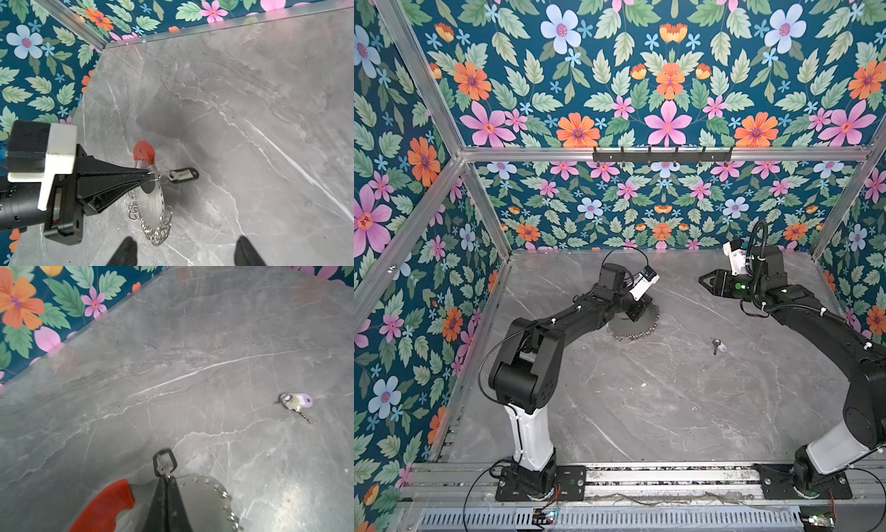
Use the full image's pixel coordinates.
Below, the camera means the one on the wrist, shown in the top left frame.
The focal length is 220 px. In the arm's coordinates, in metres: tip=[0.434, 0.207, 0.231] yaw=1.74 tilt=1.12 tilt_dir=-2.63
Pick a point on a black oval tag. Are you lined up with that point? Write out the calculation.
Black oval tag: pixel (182, 175)
Spot straight below the gripper: (287, 255)
Error right in the image ≈ -0.109 m
Error up in the image ≈ 0.096 m
Image right, in the arm's axes = (cos(yaw), sin(yaw)) = (cos(1.74), sin(1.74)) = (-0.168, 0.986)
Image up, in the arm's axes = (-sin(yaw), cos(yaw)) = (-0.986, -0.168)
Move = error right * image right + error up * image up = -0.109 * (-0.168, 0.986) + 0.096 * (-0.986, -0.168) = (-0.076, -0.124) m
New position = tip + move = (0.434, 0.207) + (-0.076, -0.124) = (0.358, 0.083) m
Distance to move = sqrt((-0.076)^2 + (-0.124)^2) = 0.145 m
Lined up (within 0.02 m)? 0.145 >= 0.02, so no
